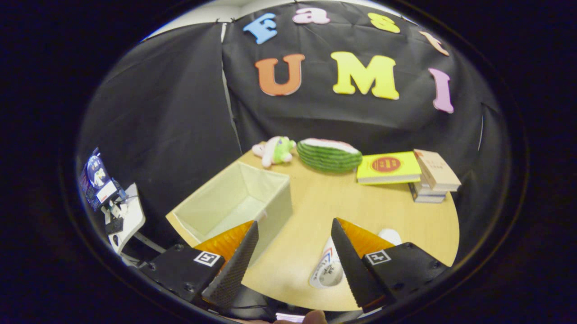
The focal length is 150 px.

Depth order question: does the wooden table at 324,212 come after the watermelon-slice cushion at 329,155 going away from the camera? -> No.
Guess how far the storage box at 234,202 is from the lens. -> 467 millimeters.
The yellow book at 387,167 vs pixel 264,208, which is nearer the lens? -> Pixel 264,208.
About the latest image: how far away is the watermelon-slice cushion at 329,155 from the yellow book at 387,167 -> 263 millimeters.
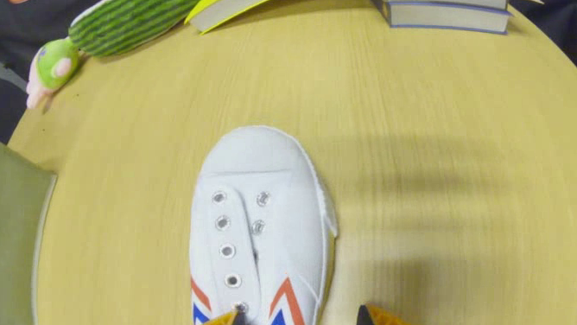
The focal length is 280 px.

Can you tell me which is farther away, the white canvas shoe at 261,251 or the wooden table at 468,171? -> The wooden table.
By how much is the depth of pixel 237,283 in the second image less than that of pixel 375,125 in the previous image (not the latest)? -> 514 millimeters.
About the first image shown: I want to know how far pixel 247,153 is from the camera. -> 931 millimeters.
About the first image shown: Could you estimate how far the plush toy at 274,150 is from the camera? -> 696 millimeters.
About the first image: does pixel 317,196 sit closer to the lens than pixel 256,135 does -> Yes.
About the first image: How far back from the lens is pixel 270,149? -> 711 millimeters.
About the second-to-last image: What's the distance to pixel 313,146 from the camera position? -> 608 millimeters.
